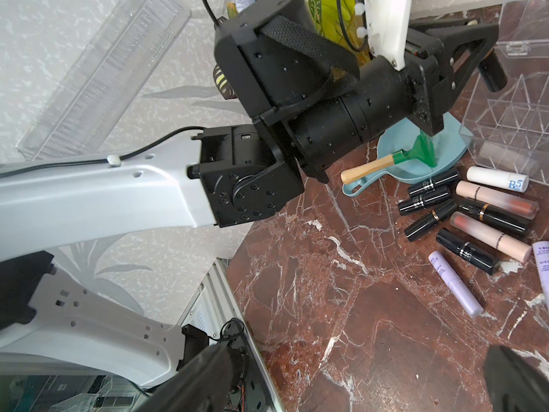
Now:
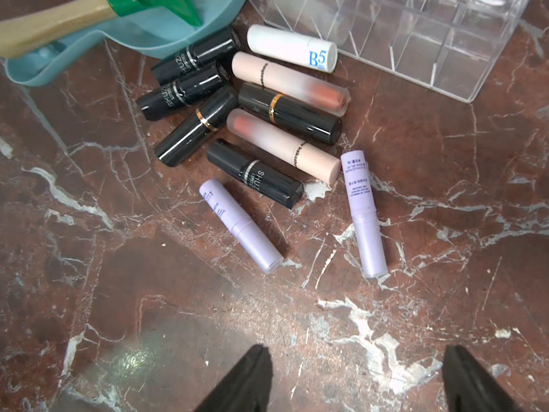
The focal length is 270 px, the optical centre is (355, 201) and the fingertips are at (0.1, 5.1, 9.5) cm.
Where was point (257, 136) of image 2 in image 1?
[470, 228]
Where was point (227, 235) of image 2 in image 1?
[440, 289]
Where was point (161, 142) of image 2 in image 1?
[408, 227]
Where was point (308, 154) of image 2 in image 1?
[507, 241]
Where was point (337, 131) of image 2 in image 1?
[529, 228]
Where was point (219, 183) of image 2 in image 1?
[440, 254]
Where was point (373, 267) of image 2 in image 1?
out of view
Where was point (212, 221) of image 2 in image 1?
[431, 278]
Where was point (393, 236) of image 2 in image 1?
out of view
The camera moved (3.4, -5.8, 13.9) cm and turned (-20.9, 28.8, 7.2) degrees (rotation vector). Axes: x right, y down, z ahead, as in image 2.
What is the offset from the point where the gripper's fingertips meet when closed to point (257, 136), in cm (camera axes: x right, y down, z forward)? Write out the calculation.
In image 1: (470, 228)
Lens distortion: small
With the camera's turn undone = (470, 228) rotated by (20.9, -28.8, -7.2) degrees = (324, 122)
Shift in x = 324 - 257 = 67 px
Pixels from centre = 324 - 355 = -31 px
Depth = (focal length · move right - pixels from centre · move ahead) / shift = (270 · 3.4 - (-31) · 13.9) / 67 = (918 - (-430.9)) / 67 = 1348.9 / 67 = 20.1 cm
Right of the camera ≈ -7.3 cm
Down from the camera ≈ -4.5 cm
From the fingertips = (right, down, depth) - fingertips = (-7.3, -4.5, 20.1) - (0.1, 5.1, 9.5) = (-7.4, -9.6, 10.6) cm
Would the fingertips close on that exact spot? no
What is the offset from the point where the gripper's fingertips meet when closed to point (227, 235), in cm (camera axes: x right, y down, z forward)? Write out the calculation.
In image 1: (440, 289)
Lens distortion: small
With the camera's turn undone = (440, 289) rotated by (20.9, -28.8, -7.2) degrees = (303, 183)
Shift in x = 303 - 227 = 76 px
Pixels from centre = 303 - 355 = -52 px
Depth = (focal length · move right - pixels from centre · move ahead) / shift = (270 · 3.4 - (-52) · 13.9) / 76 = (918 - (-722.8)) / 76 = 1640.8 / 76 = 21.6 cm
Right of the camera ≈ -10.2 cm
Down from the camera ≈ 2.5 cm
From the fingertips = (right, down, depth) - fingertips = (-10.2, 2.5, 21.6) - (0.1, 5.1, 9.5) = (-10.3, -2.6, 12.1) cm
Would the fingertips close on that exact spot? no
